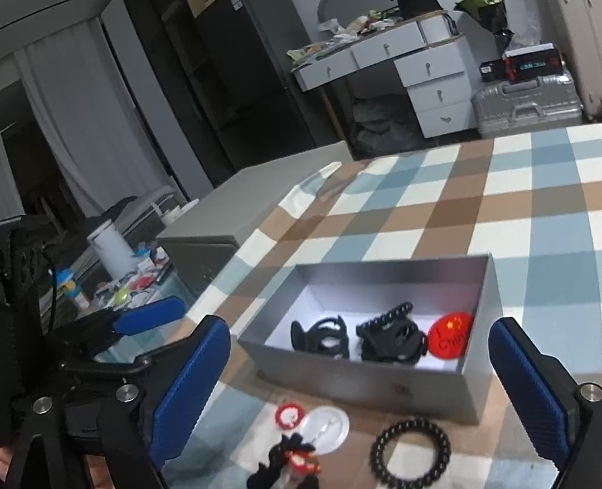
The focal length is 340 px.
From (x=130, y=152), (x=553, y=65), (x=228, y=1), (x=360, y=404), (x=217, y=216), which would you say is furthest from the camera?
(x=130, y=152)

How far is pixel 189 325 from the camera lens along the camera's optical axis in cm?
45.5

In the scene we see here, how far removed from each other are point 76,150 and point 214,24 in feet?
6.207

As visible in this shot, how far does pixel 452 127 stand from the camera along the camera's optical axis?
1.568m

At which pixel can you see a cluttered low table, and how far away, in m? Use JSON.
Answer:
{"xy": [130, 282], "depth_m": 1.083}

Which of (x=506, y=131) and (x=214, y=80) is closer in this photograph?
(x=506, y=131)

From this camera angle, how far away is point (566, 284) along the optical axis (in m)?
0.213

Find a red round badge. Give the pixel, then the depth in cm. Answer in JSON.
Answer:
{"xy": [450, 335], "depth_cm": 23.2}

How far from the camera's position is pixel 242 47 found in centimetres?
189.6

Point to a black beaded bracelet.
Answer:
[411,450]

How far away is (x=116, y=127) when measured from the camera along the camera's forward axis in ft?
9.767

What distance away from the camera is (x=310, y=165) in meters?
0.694

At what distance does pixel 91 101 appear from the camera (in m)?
2.772

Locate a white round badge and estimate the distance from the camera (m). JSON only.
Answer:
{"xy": [325, 430], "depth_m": 0.227}

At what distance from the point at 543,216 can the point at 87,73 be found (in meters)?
3.830

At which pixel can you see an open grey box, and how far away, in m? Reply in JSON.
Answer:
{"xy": [369, 386], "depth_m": 0.199}

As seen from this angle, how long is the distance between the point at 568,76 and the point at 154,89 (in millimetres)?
3055

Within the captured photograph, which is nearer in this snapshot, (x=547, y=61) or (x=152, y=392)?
(x=152, y=392)

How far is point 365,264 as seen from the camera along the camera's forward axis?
275mm

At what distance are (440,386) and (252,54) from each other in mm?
2173

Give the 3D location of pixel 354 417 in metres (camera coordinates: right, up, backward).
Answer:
(0.034, -0.127, -0.227)

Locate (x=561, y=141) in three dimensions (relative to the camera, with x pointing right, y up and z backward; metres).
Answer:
(0.377, 0.150, -0.381)
